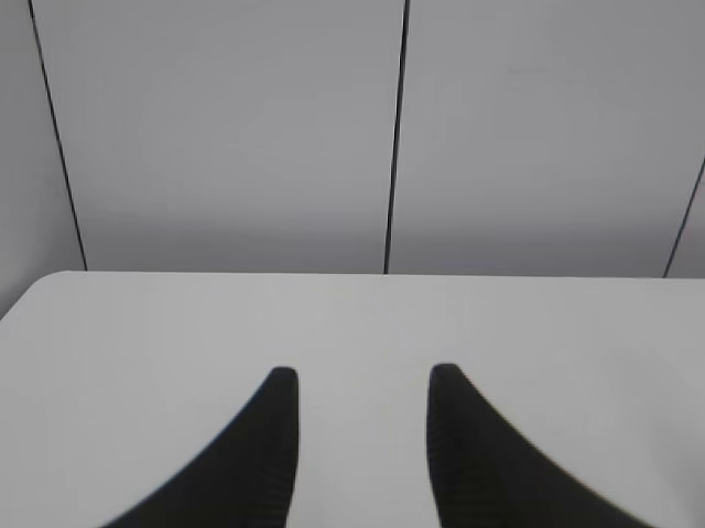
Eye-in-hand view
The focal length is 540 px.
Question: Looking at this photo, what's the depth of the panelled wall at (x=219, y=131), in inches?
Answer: 19.5 in

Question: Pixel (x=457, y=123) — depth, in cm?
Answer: 50.2 cm

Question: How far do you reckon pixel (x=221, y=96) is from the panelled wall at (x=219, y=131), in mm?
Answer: 33 mm

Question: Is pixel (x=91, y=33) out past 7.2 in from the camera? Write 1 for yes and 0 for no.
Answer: 1

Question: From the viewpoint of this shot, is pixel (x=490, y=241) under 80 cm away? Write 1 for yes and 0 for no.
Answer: 1

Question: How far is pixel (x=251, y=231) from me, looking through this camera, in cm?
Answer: 55.5 cm

